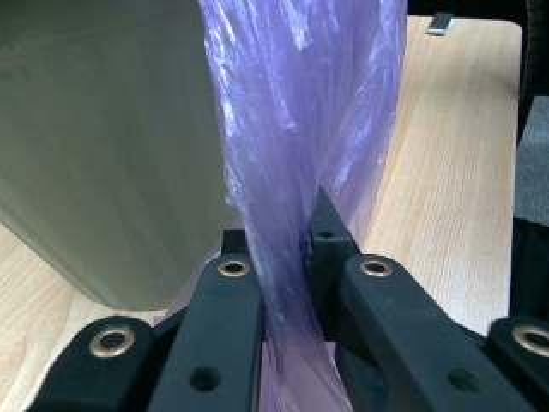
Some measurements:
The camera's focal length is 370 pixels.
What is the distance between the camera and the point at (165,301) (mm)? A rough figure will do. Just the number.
222
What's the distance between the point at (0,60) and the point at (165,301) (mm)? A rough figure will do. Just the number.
159
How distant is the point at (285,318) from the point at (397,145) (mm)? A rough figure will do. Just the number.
269
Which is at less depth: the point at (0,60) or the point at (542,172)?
point at (0,60)
